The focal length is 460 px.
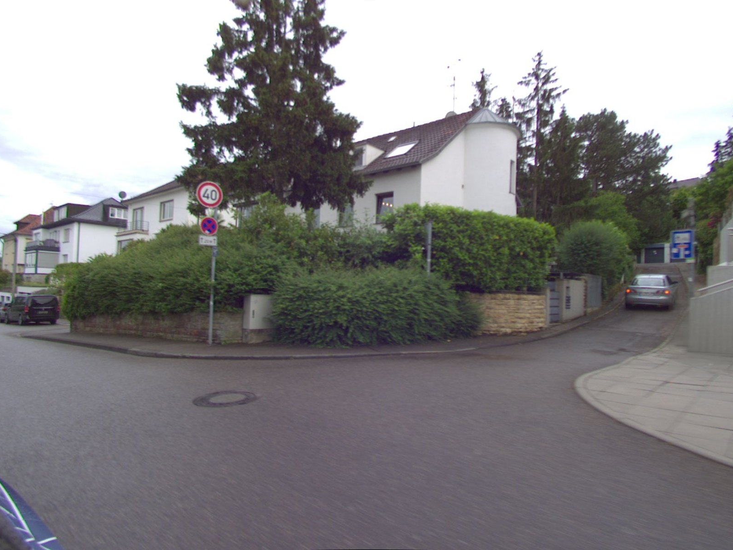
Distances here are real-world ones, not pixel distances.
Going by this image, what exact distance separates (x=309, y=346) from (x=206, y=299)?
286 cm

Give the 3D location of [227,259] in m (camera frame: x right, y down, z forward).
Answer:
(-3.48, -0.38, 11.51)

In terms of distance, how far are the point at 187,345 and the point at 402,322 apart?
530 centimetres

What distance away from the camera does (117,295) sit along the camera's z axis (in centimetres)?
1467

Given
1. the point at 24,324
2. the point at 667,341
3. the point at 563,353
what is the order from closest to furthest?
the point at 563,353 < the point at 667,341 < the point at 24,324

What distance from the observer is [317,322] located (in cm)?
1008

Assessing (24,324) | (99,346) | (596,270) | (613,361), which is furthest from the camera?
(24,324)

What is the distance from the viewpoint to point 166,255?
1433 centimetres

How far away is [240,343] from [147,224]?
3575 centimetres

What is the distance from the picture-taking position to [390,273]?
11.0 metres

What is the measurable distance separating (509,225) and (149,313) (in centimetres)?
1067

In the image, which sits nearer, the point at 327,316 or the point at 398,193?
the point at 327,316

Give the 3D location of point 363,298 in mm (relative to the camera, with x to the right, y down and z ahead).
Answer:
(-67, 506, 10315)

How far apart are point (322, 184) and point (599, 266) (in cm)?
1163

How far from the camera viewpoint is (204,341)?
1113 cm

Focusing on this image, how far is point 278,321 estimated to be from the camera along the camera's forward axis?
1074 centimetres

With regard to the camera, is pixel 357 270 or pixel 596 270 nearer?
pixel 357 270

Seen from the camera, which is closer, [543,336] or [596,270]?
[543,336]

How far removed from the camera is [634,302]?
18886 millimetres

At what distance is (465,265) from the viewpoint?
12.7 m

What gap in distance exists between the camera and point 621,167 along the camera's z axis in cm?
4410

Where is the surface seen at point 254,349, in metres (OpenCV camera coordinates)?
(-2.58, 1.66, 10.62)

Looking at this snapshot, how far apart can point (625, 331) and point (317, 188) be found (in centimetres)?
1233
